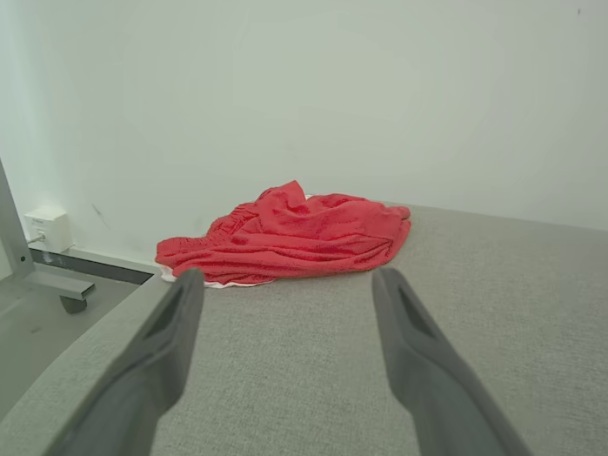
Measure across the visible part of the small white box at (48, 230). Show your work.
Actual span ≈ 10.6 cm
Opposite edges: (44, 207), (52, 251)
Apparent span = sqrt((52 - 44)^2 + (251 - 207)^2) = 45 px
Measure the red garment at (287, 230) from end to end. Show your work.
Actual span ≈ 25.1 cm
Opposite edges: (158, 247), (409, 215)
Apparent span = sqrt((409 - 158)^2 + (247 - 215)^2) = 253 px
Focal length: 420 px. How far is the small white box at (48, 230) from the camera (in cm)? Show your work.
Depth = focal length * actual span / apparent span = 420 * 10.6 / 45 = 98.9 cm
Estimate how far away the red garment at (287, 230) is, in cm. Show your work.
Depth = focal length * actual span / apparent span = 420 * 25.1 / 253 = 41.7 cm
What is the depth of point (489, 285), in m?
0.360
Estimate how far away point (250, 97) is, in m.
0.727
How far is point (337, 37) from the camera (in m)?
0.645
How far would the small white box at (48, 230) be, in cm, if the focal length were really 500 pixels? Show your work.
Depth = focal length * actual span / apparent span = 500 * 10.6 / 45 = 117.8 cm
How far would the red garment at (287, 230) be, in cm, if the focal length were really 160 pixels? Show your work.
Depth = focal length * actual span / apparent span = 160 * 25.1 / 253 = 15.9 cm
